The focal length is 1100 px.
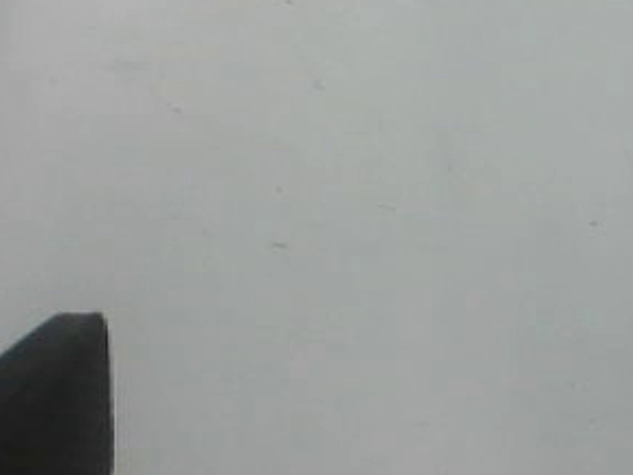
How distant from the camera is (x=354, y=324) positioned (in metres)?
0.407

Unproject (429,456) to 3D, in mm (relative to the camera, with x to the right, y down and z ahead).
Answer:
(38, 73, 378)

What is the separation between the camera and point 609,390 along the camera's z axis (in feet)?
1.263

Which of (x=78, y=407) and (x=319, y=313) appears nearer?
(x=78, y=407)

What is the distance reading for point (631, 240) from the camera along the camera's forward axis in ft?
1.367

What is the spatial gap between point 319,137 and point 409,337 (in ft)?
0.324

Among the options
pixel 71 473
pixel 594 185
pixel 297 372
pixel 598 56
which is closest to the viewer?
pixel 71 473

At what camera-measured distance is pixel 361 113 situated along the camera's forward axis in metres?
0.460

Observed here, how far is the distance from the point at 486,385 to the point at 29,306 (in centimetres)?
16.8

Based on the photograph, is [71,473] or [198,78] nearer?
[71,473]

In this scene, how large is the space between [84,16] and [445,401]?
244mm

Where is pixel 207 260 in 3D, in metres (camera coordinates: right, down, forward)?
(-0.041, 0.008, 0.426)

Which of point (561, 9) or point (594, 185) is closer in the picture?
point (594, 185)

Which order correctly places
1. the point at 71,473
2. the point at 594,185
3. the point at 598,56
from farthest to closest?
the point at 598,56, the point at 594,185, the point at 71,473

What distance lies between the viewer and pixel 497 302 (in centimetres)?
40.7

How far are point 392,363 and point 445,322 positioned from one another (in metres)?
0.025

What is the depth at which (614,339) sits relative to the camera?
395 millimetres

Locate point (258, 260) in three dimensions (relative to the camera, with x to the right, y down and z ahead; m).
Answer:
(-0.022, 0.008, 0.424)

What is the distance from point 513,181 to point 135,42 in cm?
18.0

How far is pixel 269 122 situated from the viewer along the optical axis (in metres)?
0.460

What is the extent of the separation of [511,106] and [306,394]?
0.151 meters

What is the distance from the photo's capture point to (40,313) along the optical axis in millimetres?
419

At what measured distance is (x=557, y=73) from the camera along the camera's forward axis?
1.525 feet
